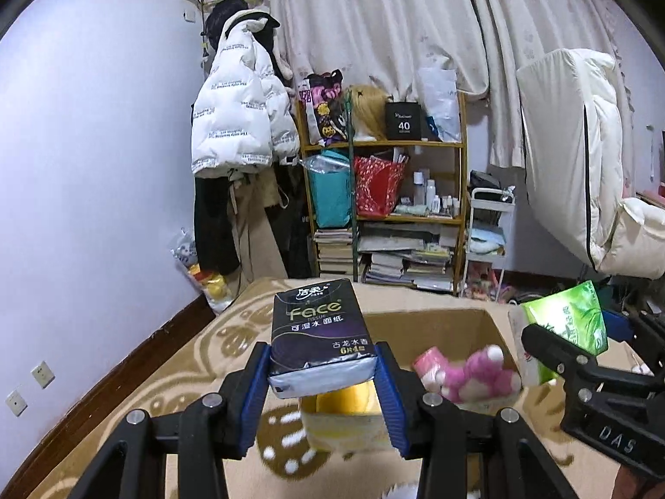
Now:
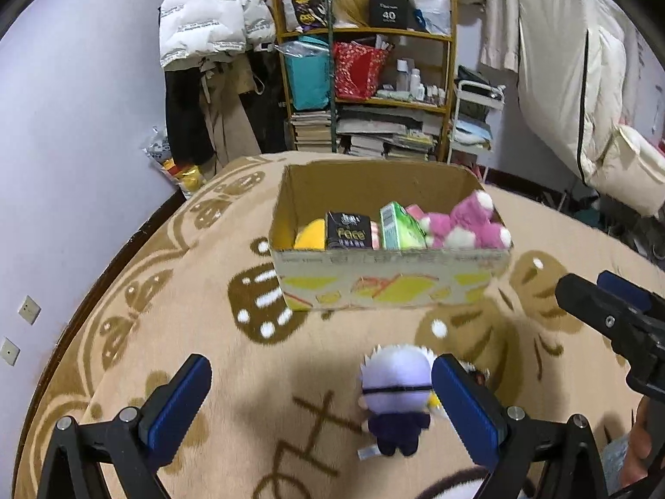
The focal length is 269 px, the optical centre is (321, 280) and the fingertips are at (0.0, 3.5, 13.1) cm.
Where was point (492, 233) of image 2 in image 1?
[504, 383]
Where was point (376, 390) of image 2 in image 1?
out of view
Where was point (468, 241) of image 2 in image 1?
[481, 392]
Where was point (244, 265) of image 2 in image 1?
[270, 404]
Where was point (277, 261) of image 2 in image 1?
[304, 414]
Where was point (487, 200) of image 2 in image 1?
[498, 354]
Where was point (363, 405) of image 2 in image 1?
out of view
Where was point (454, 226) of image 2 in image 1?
[468, 378]
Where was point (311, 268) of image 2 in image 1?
[335, 424]
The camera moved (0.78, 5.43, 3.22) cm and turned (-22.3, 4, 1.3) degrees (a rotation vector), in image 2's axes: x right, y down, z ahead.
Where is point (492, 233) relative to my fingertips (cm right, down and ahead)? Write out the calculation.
Match in image 1: (504, 383)
Lens distortion: too large to triangulate
Estimated depth ≈ 21.7 cm
Right of the camera ≈ 16.4 cm
Down from the camera ≈ -4.4 cm
Offset = (right, down, depth) − fingertips = (16.4, -4.4, 21.7) − (0.0, 3.5, 13.1) = (16.4, -7.9, 8.6) cm
Between the fingers? no
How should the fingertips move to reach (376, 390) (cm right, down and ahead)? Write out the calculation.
Match in image 1: out of view, so can't triangulate
Estimated depth ≈ 22.2 cm
Right of the camera ≈ 4.8 cm
Down from the camera ≈ 9.8 cm
Offset = (right, down, depth) − fingertips = (4.8, 9.8, 22.2) − (0.0, 3.5, 13.1) = (4.8, 6.3, 9.1) cm
Between the fingers? no
